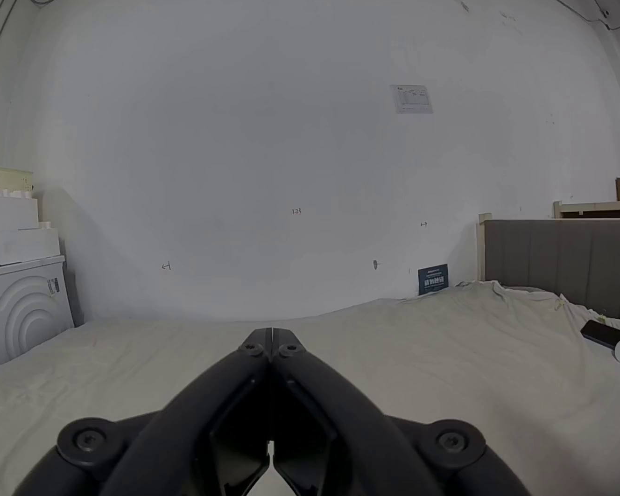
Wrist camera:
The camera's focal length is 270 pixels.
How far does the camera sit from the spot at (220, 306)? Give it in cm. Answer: 117.6 cm
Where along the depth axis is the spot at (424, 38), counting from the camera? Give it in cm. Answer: 113.7 cm
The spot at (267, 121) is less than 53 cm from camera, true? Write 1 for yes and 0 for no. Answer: 0
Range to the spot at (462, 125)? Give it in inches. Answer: 47.5 in
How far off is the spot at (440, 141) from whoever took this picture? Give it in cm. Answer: 120.5 cm
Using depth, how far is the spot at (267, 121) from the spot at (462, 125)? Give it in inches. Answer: 41.5 in
